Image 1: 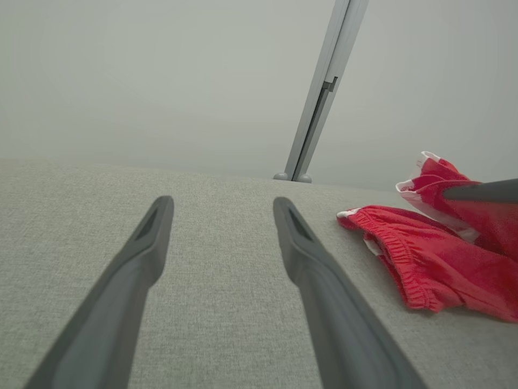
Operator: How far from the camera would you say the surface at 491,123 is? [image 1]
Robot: 76.8 centimeters.
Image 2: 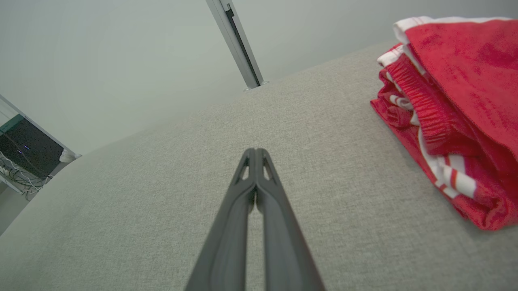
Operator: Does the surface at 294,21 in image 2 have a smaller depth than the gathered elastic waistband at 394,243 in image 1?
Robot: No.
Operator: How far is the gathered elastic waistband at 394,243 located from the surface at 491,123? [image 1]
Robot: 77.3 centimeters.
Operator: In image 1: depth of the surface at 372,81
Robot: 65.2 centimeters.
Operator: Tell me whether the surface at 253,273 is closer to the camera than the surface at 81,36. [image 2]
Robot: Yes.
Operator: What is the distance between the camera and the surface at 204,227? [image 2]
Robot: 20.3 centimeters.
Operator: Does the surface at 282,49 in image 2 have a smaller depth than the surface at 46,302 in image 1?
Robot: No.
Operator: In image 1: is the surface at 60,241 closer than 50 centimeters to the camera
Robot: Yes.
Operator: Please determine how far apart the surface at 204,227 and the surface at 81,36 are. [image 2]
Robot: 79.2 centimeters.
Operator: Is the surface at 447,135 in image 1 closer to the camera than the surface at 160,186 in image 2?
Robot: No.
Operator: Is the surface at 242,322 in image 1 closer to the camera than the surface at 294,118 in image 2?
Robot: Yes.
